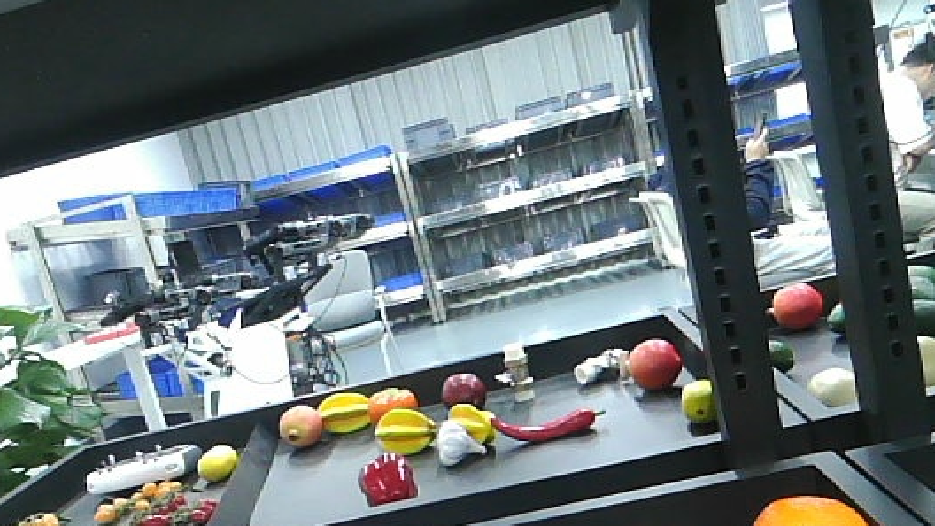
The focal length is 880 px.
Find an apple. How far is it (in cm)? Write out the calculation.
Location: (303, 424)
Edge pixels: (278, 425), (323, 425)
Apparent size = 323 − 278 = 45 px
Physical size ≈ 7.7 cm
Depth = focal length × physical size ÷ apparent size = 880 × 7.7 ÷ 45 = 150.6 cm
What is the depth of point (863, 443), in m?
0.89
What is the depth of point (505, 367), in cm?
158.4
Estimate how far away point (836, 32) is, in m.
0.73
